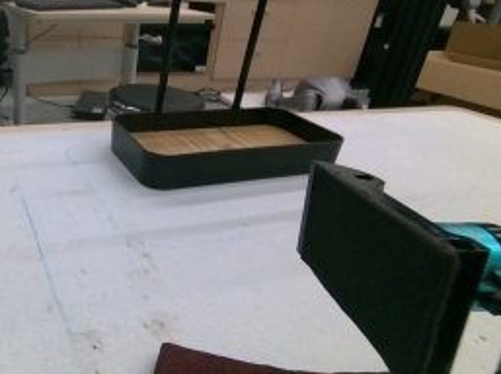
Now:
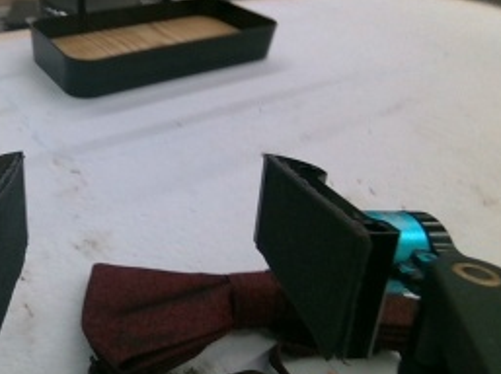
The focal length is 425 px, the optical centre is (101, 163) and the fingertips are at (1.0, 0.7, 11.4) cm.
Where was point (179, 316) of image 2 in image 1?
out of view
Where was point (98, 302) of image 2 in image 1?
out of view
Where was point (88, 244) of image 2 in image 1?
[156, 324]
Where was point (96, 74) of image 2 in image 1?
[169, 169]
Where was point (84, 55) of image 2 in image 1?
[158, 150]
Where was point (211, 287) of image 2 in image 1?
out of view
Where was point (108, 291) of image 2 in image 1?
[176, 369]
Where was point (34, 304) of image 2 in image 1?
[104, 373]
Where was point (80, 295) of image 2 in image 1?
[149, 370]
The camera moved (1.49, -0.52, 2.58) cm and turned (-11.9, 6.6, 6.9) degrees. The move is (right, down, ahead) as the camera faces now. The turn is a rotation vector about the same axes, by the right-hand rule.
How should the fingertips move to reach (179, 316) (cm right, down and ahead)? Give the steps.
Same point in image 1: out of view, so can't triangulate
Depth by eye ≈ 14.9 cm
Right of the camera = (x − centre x) × depth / focal length = (179 − 101) × 14.9 / 425 = 2.7 cm
Down from the camera = (y − centre y) × depth / focal length = (316 − 163) × 14.9 / 425 = 5.4 cm
From the fingertips = (right, down, depth) − fingertips = (2.7, 5.4, 14.9) − (1.0, 0.7, 11.4) = (1.7, 4.7, 3.5) cm
Is that point where the fingertips would close? no
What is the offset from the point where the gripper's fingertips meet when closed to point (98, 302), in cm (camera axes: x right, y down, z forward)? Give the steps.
Same point in image 1: out of view, so can't triangulate
Depth by eye ≈ 15.7 cm
Right of the camera = (x − centre x) × depth / focal length = (98 − 101) × 15.7 / 425 = -0.1 cm
Down from the camera = (y − centre y) × depth / focal length = (302 − 163) × 15.7 / 425 = 5.1 cm
From the fingertips = (right, down, depth) − fingertips = (-0.1, 5.1, 15.7) − (1.0, 0.7, 11.4) = (-1.1, 4.4, 4.3) cm
Is that point where the fingertips would close? no
